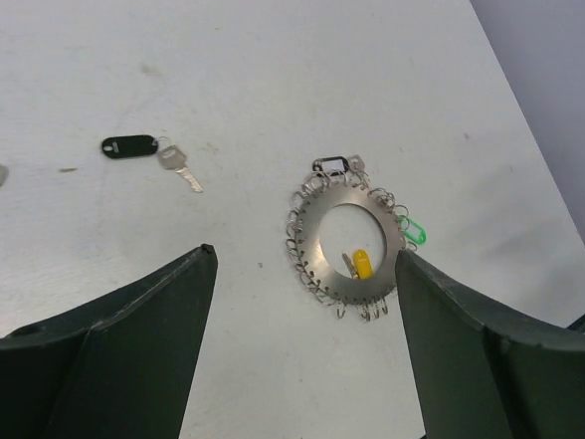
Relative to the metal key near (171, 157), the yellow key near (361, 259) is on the right in the image.
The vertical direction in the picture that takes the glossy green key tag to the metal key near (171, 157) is up.
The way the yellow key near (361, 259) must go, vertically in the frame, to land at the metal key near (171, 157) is up.
